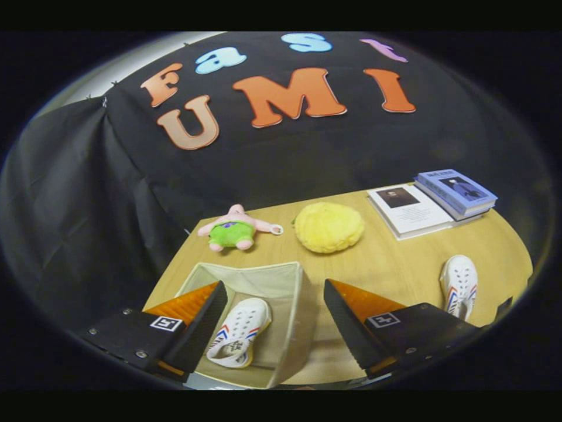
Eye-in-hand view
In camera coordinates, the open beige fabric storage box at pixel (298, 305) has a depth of 20.2 centimetres.
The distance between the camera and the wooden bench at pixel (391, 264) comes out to 34.5 centimetres.
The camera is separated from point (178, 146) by 72.1 centimetres.
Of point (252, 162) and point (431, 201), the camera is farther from point (252, 162).
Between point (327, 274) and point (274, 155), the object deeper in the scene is point (274, 155).
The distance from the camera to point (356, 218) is 40.7 centimetres.
